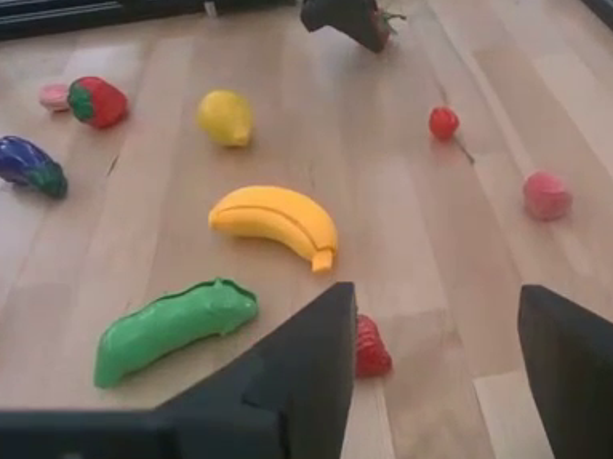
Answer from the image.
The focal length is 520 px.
Checking the spot at pixel [511, 303] against the spot at pixel [498, 23], the one with less depth is the spot at pixel [511, 303].
Of the two, the spot at pixel [480, 347] and the spot at pixel [389, 67], the one nearest the camera is the spot at pixel [480, 347].
The camera is separated from the spot at pixel [332, 82] by 19.7 inches.
Between the spot at pixel [487, 115] and the spot at pixel [440, 450], the lens is nearest to the spot at pixel [440, 450].
A string stretched from the spot at pixel [440, 450] to the spot at pixel [389, 67] would measure 14.7 inches.
In the real scene, the spot at pixel [332, 82] and the spot at pixel [511, 303] are separated by 11.6 inches, point to point.
The Euclidean distance from the spot at pixel [498, 23] to the spot at pixel [487, 115] measures 7.0 inches.
